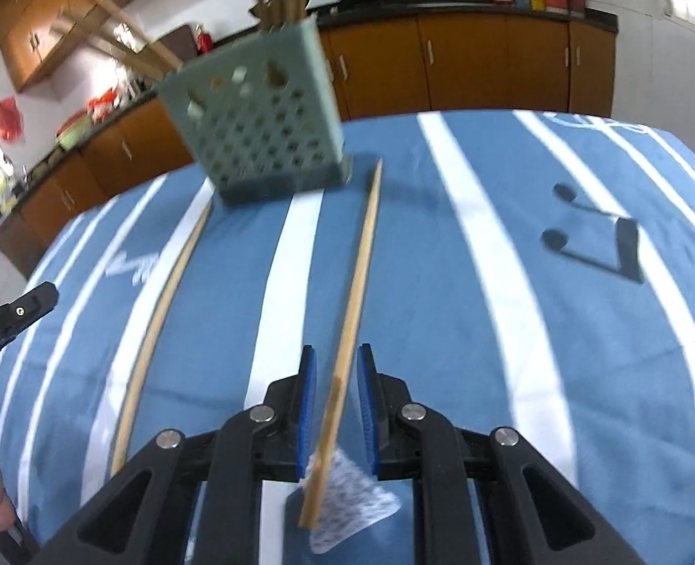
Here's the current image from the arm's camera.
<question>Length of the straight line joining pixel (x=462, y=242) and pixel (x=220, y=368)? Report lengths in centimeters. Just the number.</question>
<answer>16.8</answer>
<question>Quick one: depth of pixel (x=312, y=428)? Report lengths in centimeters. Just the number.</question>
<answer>13.3</answer>
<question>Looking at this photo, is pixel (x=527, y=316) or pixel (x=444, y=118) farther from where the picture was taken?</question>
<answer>pixel (x=444, y=118)</answer>
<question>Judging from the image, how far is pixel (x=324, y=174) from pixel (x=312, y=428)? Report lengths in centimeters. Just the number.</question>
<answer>20.0</answer>
